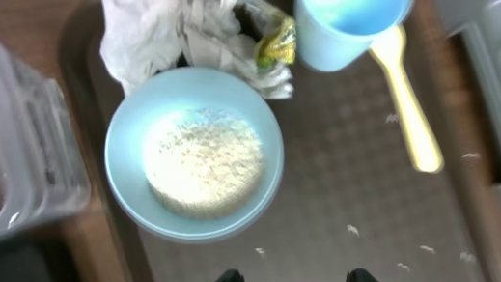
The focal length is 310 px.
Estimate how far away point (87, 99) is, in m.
0.250
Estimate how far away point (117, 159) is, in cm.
21.5
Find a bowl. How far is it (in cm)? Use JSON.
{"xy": [186, 88], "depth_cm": 22.8}
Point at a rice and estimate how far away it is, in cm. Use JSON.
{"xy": [204, 158], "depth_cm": 25.3}
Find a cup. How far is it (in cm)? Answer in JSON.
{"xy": [358, 25], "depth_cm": 21.8}
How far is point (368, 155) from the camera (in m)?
0.283
